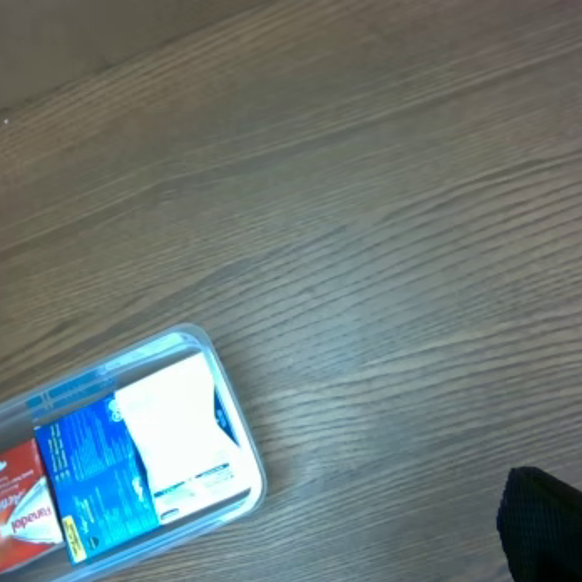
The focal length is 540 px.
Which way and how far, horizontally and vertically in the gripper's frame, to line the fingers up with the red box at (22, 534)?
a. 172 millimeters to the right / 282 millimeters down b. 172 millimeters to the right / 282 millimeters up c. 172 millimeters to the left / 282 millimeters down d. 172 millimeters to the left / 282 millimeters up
c.
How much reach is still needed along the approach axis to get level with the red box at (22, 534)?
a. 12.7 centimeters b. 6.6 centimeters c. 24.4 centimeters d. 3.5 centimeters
c.
